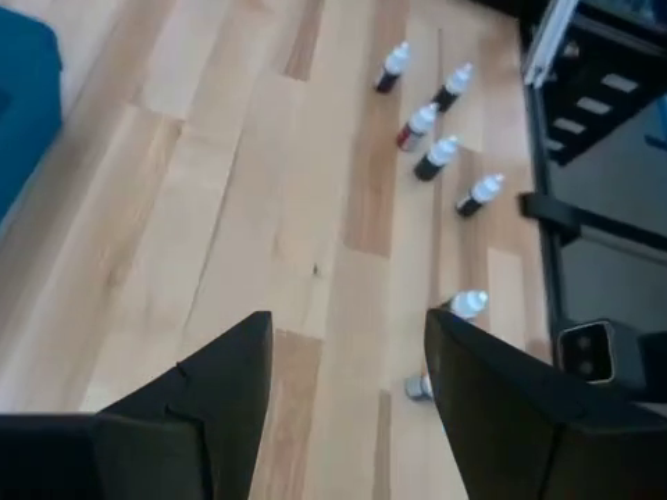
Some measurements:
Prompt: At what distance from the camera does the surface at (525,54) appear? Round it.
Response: 53 cm or so.

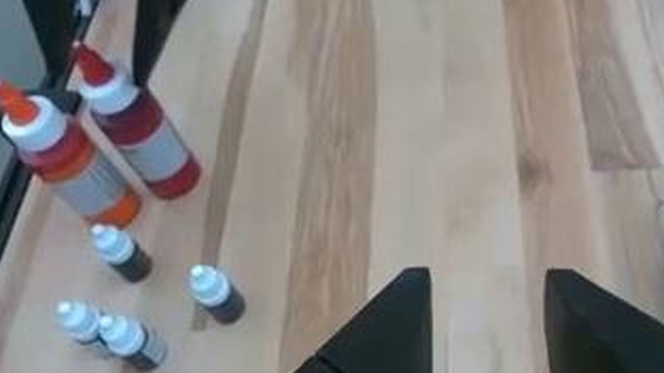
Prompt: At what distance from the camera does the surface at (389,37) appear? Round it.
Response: 49 cm or so.

